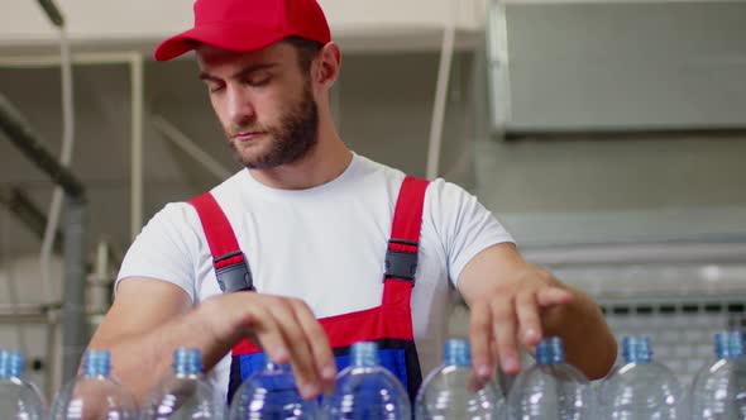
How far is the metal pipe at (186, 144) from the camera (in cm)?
410.4
